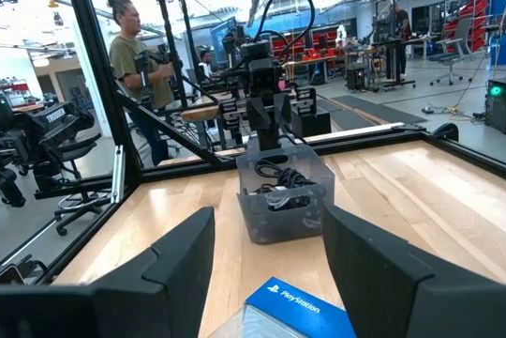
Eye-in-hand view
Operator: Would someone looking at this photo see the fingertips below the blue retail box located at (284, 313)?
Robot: No
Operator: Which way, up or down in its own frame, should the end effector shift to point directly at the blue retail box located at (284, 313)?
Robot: Down
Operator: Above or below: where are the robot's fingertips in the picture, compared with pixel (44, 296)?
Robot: Above
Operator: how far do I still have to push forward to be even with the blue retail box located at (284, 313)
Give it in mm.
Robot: 73 mm
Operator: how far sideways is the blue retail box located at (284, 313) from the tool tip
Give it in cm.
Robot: Right 1.7 cm
